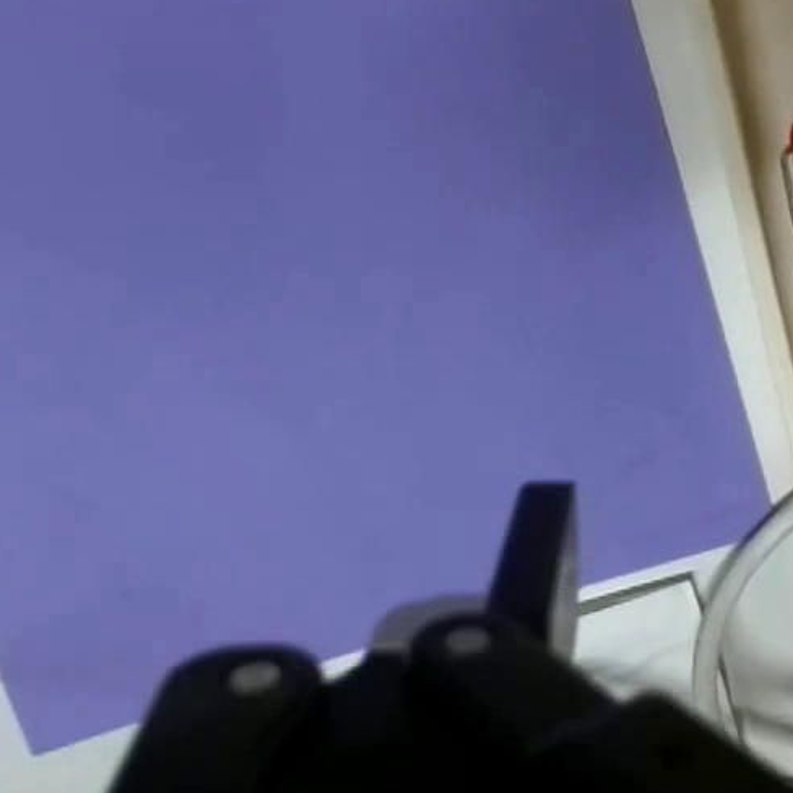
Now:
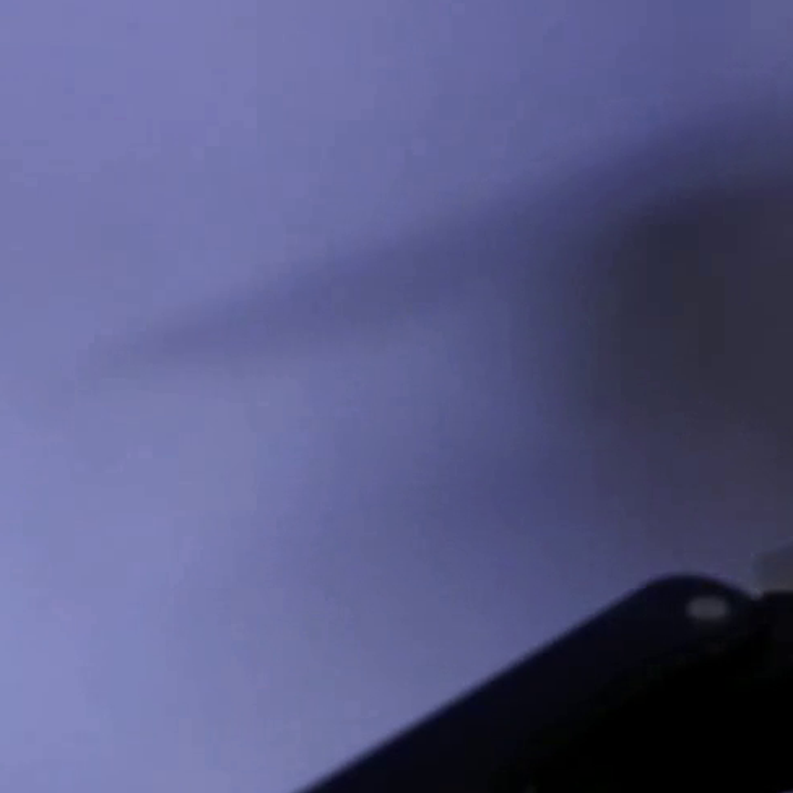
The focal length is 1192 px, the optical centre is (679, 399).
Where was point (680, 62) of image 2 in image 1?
[239, 49]
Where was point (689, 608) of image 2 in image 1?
on the gripper
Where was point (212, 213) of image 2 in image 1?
[2, 107]
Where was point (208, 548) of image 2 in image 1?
[1, 278]
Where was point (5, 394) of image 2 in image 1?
out of view
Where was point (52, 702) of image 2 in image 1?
out of view
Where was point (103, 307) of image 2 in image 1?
out of view
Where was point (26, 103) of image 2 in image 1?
out of view
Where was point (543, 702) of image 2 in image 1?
on the gripper
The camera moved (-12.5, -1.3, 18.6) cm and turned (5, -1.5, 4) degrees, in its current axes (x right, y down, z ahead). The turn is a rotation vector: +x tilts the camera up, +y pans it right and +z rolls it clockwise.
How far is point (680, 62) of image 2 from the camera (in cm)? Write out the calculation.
In image 1: (239, 49)
Lens distortion: small
With the camera's turn undone = (239, 49) rotated by (-5, 1.5, -4) degrees = (264, 191)
Shift in x = 264 − 680 = -416 px
Pixels from centre = 264 − 679 = -415 px
Depth = (focal length × move right − pixels from centre × move ahead) ÷ shift = (1192 × (-12.5) − (-415) × 18.6) ÷ (-416) = (-14900 − (-7719)) ÷ (-416) = -7181 ÷ (-416) = 17.3 cm
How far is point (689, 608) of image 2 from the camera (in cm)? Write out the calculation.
In image 1: it moves with the camera, so can't triangulate
Estimated depth ≈ 11.9 cm
